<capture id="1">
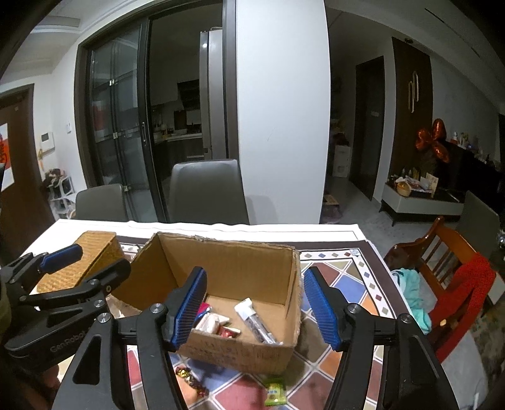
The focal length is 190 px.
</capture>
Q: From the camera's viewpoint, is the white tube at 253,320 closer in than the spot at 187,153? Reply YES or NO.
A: YES
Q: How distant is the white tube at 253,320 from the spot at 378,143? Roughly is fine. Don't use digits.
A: Two hundred seventy-seven centimetres
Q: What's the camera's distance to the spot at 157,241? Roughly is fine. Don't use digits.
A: Thirty centimetres
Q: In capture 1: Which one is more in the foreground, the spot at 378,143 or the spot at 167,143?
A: The spot at 378,143
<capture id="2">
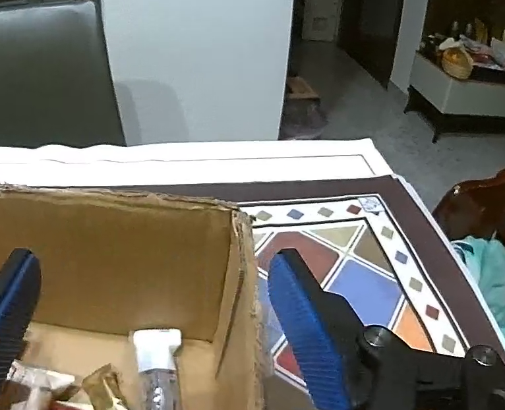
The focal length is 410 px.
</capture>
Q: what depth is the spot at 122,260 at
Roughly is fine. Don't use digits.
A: Twenty-four centimetres
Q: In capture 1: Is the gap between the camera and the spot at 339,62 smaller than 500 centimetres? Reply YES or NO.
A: YES
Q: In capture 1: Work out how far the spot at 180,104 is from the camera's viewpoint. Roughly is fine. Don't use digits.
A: Two hundred ninety-eight centimetres
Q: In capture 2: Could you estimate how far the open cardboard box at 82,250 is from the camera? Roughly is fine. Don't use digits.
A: Twenty-three centimetres
